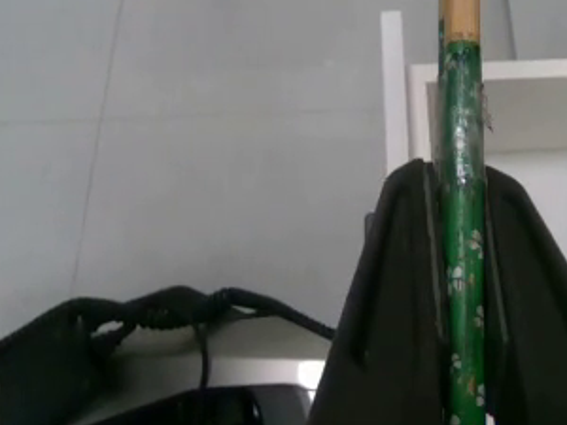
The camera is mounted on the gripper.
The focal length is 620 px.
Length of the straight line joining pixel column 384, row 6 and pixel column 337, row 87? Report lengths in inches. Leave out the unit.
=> 7.6
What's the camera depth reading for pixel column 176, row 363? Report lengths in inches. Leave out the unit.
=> 29.4
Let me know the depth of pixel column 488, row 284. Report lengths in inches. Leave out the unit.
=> 3.8
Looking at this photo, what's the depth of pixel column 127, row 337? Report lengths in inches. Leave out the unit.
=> 30.1
